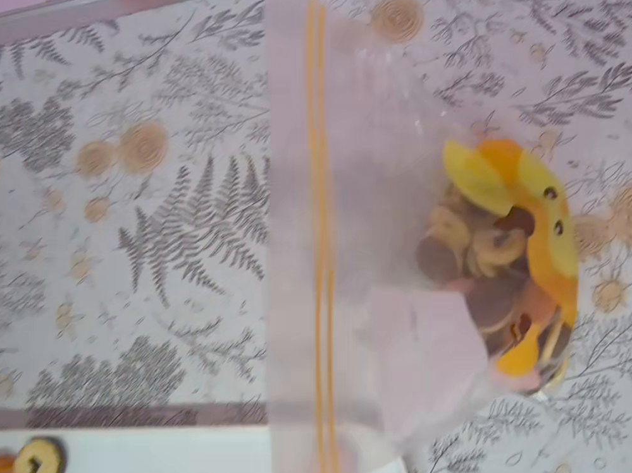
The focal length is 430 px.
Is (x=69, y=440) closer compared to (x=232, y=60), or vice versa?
(x=69, y=440)

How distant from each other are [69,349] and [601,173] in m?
0.40

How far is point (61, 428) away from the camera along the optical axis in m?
0.33

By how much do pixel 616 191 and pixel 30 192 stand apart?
0.44m

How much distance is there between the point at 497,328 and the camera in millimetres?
191

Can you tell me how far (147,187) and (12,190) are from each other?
0.12 meters

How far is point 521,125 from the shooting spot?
0.29 meters

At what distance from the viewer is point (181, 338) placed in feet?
1.04

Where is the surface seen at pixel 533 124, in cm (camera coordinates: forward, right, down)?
(28.8, 15.5, -7.4)

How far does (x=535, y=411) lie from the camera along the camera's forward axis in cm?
24.2

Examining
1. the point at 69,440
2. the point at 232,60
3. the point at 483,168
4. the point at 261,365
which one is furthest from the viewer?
the point at 232,60

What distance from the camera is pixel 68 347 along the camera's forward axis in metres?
0.34

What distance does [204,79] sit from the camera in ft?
1.21

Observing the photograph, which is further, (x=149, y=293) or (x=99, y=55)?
(x=99, y=55)

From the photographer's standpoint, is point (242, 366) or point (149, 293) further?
point (149, 293)

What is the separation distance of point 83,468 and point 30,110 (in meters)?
0.27

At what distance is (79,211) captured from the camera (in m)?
0.37

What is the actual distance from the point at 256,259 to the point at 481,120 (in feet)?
0.61

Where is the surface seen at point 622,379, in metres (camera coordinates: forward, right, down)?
(0.232, 0.192, 0.083)

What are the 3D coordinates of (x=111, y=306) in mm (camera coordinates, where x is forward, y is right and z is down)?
(340, -147, 50)

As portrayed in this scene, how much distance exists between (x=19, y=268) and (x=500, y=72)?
15.33 inches

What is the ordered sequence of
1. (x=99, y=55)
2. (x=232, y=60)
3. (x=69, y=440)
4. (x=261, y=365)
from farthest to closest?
(x=99, y=55), (x=232, y=60), (x=69, y=440), (x=261, y=365)

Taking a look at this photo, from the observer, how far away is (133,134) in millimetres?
373
